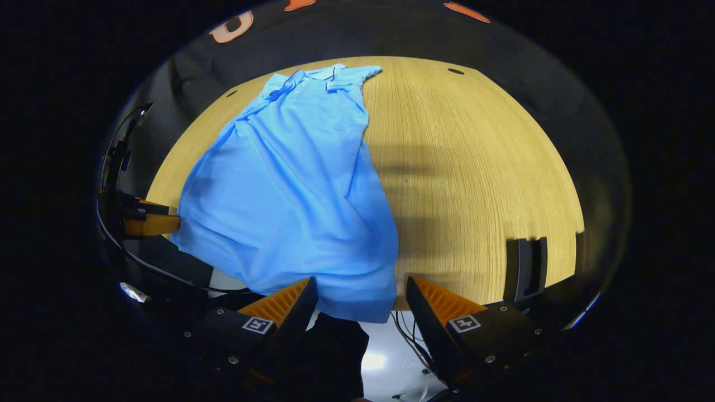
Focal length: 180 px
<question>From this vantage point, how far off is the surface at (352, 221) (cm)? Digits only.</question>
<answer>15.4</answer>
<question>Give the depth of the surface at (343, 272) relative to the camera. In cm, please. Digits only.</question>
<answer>13.7</answer>
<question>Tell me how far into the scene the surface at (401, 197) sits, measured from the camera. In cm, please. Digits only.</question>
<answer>16.7</answer>
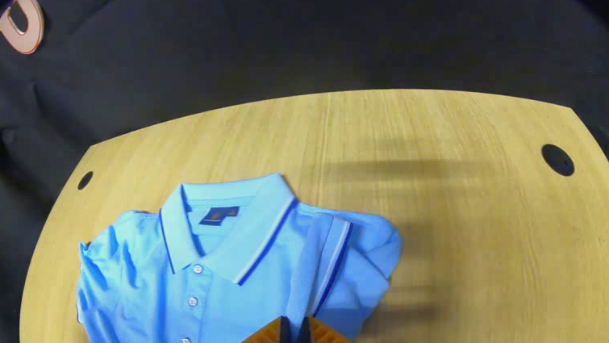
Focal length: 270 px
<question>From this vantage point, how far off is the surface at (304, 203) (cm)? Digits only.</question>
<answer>24.8</answer>
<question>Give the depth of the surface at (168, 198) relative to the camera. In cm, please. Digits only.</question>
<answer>28.5</answer>
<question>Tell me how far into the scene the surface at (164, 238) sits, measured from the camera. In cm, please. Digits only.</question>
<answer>25.0</answer>
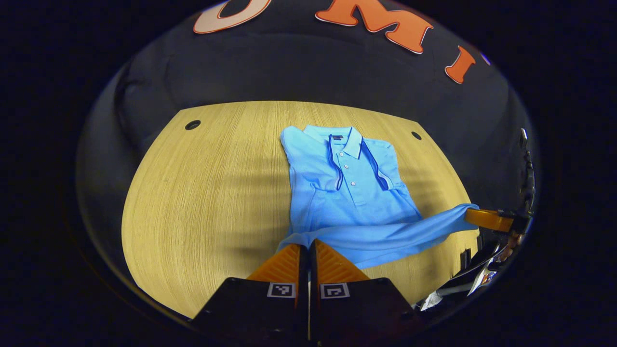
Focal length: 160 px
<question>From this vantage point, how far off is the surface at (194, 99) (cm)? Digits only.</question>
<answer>40.9</answer>
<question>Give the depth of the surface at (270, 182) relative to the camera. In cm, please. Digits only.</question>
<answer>29.4</answer>
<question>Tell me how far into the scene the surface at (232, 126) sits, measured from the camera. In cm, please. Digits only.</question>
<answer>39.0</answer>
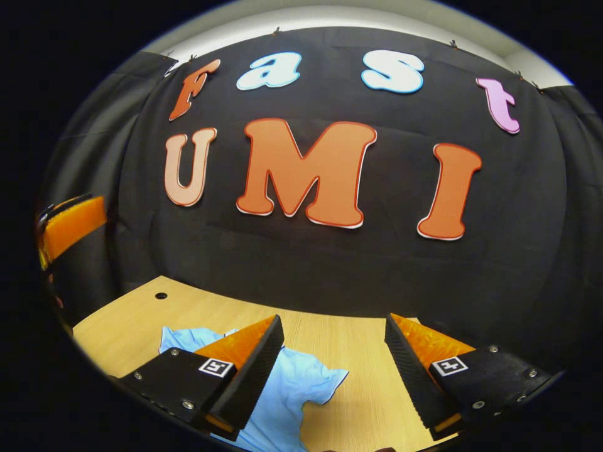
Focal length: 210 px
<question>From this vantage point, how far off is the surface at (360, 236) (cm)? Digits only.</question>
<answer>52.1</answer>
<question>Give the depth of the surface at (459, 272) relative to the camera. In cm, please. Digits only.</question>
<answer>47.8</answer>
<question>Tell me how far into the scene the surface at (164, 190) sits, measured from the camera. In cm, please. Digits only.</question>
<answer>62.5</answer>
